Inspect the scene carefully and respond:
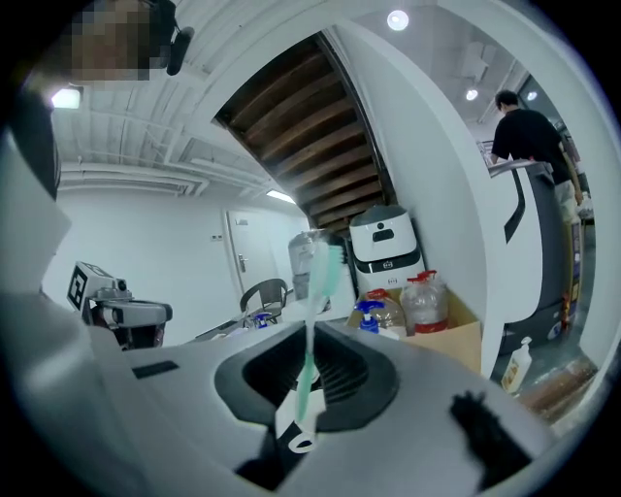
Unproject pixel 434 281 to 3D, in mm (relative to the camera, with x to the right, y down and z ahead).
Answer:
(694, 187, 687)

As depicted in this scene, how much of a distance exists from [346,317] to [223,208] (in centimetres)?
265.5

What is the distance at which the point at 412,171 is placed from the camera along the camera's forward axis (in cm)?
80.7

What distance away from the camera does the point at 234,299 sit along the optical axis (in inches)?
86.82

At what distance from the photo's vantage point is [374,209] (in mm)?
1097

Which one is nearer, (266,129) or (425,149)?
(425,149)

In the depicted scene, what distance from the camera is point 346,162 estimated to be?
1.554m

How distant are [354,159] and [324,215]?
107.8cm

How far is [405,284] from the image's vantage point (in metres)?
0.964

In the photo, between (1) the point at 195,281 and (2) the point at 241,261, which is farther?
(2) the point at 241,261

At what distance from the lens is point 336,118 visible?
116.8 centimetres

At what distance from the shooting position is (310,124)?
1.224 meters

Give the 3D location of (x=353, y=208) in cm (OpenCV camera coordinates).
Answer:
(64.0, -62.8, 220.2)

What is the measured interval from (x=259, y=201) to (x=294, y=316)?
2.844 metres

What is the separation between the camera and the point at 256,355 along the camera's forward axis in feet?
0.208

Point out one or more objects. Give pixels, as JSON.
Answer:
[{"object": "mint-green toothbrush", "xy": [310, 321]}]

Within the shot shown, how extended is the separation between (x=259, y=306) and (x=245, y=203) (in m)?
2.108

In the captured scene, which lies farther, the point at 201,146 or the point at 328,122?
the point at 201,146
